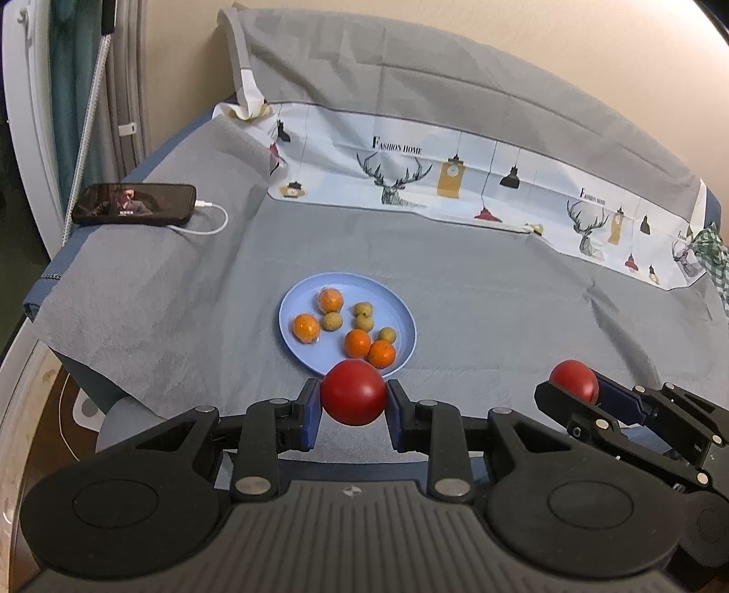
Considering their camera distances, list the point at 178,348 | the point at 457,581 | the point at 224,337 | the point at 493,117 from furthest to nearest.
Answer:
the point at 493,117, the point at 224,337, the point at 178,348, the point at 457,581

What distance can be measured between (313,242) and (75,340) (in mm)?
455

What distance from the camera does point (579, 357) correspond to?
544mm

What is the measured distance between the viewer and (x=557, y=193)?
0.789 m

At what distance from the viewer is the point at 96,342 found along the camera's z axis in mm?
233

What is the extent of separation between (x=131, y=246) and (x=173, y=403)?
0.566 ft

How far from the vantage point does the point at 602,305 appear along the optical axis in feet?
2.082

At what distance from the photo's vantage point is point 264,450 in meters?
0.074

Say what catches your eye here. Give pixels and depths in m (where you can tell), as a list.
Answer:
- dark phone (135, 203): 0.333 m
- white cable (226, 219)
- light blue plate (292, 315): 0.478 m
- smooth red tomato (353, 392): 0.130 m
- grey sheet (501, 310): 0.591 m

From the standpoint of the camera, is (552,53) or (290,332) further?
(552,53)

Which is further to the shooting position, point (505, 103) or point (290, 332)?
point (505, 103)

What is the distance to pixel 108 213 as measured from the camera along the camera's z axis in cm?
30.9

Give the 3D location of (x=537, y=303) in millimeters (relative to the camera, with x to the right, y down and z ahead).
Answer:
(377, -5, 626)

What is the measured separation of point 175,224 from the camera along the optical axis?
0.347 meters

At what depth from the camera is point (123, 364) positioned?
248 mm

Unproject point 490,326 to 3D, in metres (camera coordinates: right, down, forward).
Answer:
(0.237, 0.037, 0.557)

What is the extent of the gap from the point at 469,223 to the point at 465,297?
25.5cm

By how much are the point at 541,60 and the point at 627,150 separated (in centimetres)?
37.8
